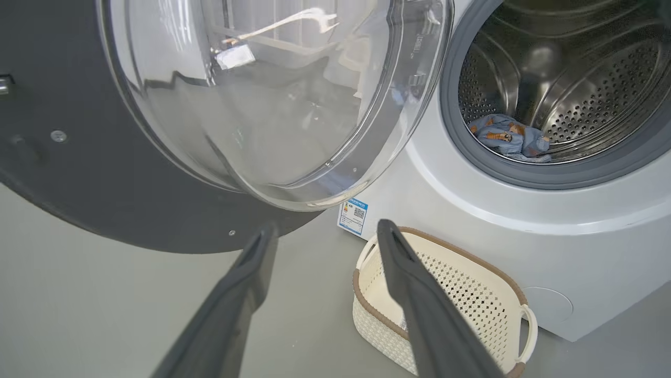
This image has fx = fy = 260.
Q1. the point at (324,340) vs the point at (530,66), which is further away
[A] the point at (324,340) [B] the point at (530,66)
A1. B

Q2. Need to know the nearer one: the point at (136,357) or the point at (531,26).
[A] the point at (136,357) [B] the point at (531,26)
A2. A

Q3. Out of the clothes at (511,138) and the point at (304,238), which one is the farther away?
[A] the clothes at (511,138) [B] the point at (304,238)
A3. B

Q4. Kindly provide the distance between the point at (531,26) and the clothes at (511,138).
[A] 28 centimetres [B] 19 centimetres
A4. A

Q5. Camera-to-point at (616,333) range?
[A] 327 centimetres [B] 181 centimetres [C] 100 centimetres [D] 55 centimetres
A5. D

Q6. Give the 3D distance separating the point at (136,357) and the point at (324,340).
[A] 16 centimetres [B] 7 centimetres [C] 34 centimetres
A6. C

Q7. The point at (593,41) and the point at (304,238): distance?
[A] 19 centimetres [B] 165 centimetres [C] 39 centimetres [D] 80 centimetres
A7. D

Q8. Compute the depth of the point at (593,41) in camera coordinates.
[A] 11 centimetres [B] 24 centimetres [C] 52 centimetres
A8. C

